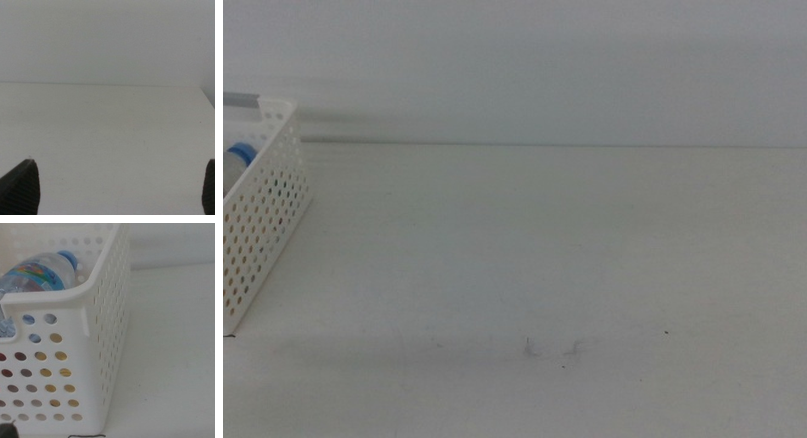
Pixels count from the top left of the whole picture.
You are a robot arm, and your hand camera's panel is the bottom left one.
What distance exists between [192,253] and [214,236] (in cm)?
4.1

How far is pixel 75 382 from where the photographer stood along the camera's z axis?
0.959 ft

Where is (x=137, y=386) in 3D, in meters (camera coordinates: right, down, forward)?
(0.029, 0.056, 0.382)

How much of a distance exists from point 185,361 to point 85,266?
0.639ft

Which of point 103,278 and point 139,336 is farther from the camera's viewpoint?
point 139,336

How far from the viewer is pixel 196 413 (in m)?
0.339

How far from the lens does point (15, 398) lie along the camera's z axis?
0.310 metres

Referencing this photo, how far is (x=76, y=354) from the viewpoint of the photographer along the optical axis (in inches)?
10.77

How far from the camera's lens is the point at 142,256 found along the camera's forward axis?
24.51 inches

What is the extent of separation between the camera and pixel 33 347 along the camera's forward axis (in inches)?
10.62

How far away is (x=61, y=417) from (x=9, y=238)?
285 millimetres

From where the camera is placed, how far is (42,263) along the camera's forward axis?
1.336 ft

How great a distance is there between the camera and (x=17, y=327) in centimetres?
25.7

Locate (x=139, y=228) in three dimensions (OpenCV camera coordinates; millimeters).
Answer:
(49, -154, 598)

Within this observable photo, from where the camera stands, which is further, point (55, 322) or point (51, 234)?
point (51, 234)

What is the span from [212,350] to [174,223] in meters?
0.253

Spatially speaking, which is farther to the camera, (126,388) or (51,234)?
(51,234)

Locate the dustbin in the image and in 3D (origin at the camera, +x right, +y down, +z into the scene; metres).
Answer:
(97,329), at (-0.007, 0.000, 0.286)
